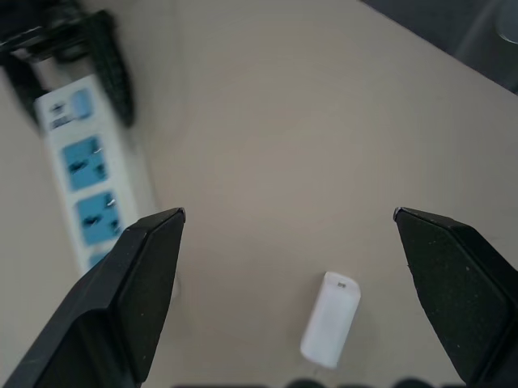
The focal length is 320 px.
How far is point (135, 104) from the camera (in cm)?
25.0
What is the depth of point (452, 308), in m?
0.074
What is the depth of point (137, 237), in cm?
7.4
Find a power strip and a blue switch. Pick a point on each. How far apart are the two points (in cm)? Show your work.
Power strip: pixel (95, 155), depth ≈ 23.4 cm
Blue switch: pixel (82, 100), depth ≈ 23.2 cm
Difference in the image plane ≈ 4.1 cm
Depth difference = 23.4 − 23.2 = 0.2 cm
Straight-line distance = √(difference in the image plane² + depth difference²) = √(4.1² + 0.2²) = 4.1 cm
